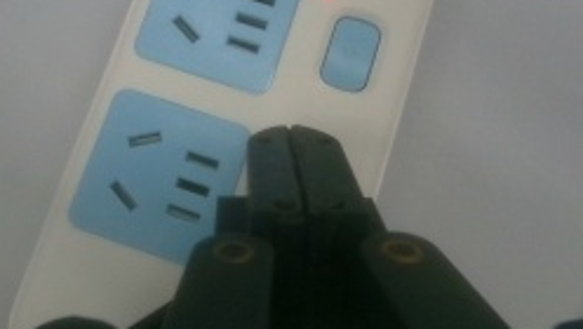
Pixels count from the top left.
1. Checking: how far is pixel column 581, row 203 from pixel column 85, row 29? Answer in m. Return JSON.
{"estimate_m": 0.153}
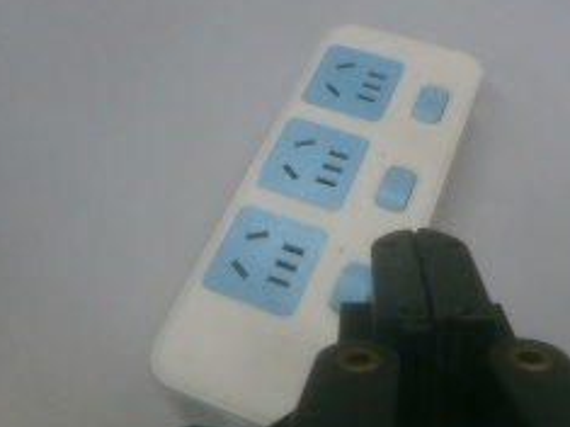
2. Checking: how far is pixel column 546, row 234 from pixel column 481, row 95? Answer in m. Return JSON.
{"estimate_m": 0.076}
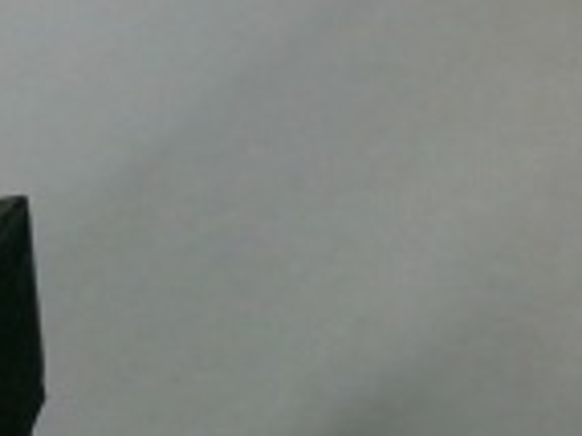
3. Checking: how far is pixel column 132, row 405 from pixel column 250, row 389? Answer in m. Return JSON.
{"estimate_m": 0.021}
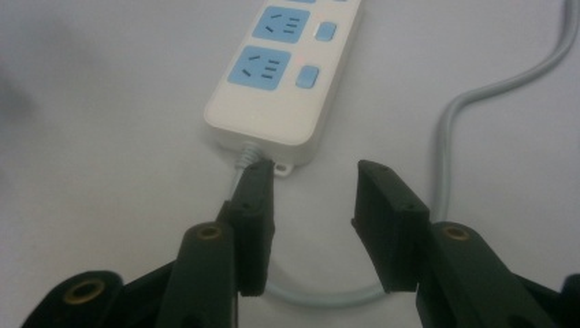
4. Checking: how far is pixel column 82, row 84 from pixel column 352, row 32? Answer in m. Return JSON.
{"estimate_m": 0.221}
